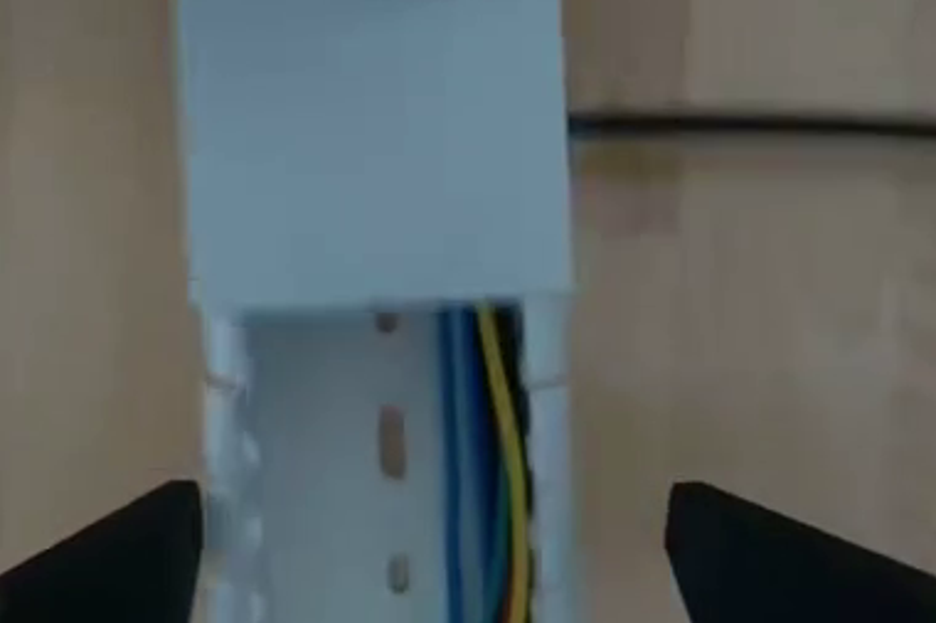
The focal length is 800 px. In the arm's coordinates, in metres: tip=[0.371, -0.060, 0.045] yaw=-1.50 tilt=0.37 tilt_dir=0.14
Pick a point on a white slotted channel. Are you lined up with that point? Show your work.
White slotted channel: pixel (336, 510)
Going straight down, the gripper lands at: (435, 484)
Error right in the image ≈ -0.017 m
Error up in the image ≈ -0.005 m
Image right, in the arm's axes = (cos(yaw), sin(yaw)) = (cos(-1.50), sin(-1.50)) = (0.071, -0.997)
Image up, in the arm's axes = (-sin(yaw), cos(yaw)) = (0.997, 0.071)
Move = error right × image right + error up × image up = -0.017 × (0.071, -0.997) + (-0.005) × (0.997, 0.071) = (-0.006, 0.017) m
New position = tip + move = (0.371, -0.060) + (-0.006, 0.017) = (0.365, -0.043) m
Distance to move = √((-0.006)² + 0.017²) = 0.018 m
Lined up (within 0.02 m)? 0.018 < 0.02, so yes
